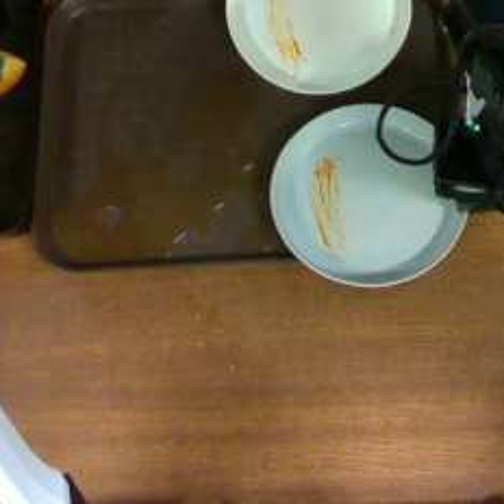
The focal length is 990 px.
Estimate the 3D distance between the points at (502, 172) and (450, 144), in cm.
5.4
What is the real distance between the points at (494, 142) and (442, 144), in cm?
6.3
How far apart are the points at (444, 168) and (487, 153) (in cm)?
4.3
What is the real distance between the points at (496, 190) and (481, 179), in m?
0.015
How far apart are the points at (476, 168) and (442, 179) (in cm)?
3.0
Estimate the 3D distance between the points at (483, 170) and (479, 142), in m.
0.027
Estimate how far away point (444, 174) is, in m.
0.813
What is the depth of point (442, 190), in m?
0.820
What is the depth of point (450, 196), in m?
0.826
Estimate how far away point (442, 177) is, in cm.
81.2
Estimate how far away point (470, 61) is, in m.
0.774
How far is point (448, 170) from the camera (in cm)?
81.6
